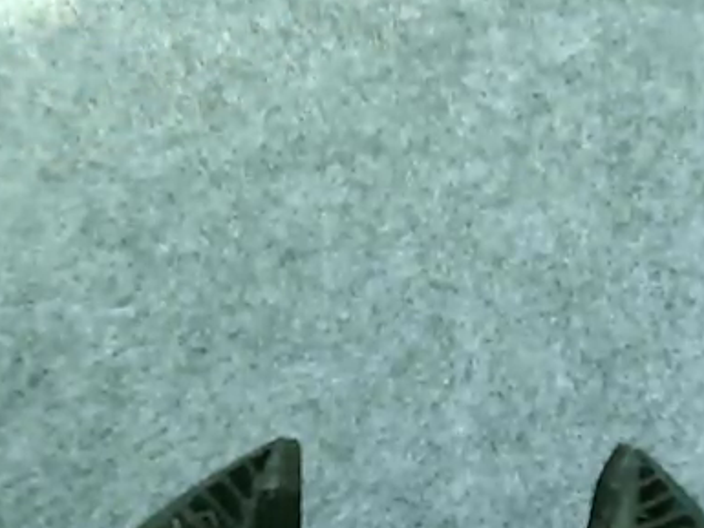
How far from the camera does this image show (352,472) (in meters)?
0.143

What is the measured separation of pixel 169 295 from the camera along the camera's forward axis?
0.147m

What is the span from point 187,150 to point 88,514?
0.067 m

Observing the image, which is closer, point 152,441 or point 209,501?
point 209,501

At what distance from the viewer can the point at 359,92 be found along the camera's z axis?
0.166 m

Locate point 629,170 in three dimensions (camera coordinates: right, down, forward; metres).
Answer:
(0.057, -0.019, 0.170)

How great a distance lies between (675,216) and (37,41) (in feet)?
0.423

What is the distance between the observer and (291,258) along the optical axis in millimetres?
153

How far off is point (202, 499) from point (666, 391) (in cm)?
9.5

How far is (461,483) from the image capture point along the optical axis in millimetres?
146

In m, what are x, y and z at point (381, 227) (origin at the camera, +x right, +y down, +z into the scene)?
(0.006, -0.007, 0.158)

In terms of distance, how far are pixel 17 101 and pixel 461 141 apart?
8.4 centimetres

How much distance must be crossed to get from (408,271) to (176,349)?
4.5cm

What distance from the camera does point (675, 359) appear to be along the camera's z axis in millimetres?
159

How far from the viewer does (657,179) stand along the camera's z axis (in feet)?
0.560

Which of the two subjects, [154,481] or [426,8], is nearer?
[154,481]

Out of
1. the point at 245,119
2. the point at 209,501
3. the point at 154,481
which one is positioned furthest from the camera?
the point at 245,119

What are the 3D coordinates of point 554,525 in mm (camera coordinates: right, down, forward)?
(37, 47, 146)

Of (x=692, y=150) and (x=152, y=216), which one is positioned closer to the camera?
(x=152, y=216)

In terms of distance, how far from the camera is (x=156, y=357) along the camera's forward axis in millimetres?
144

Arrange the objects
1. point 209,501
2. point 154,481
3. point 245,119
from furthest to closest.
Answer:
point 245,119, point 154,481, point 209,501

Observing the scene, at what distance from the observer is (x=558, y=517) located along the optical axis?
146mm

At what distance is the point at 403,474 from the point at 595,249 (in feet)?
0.194
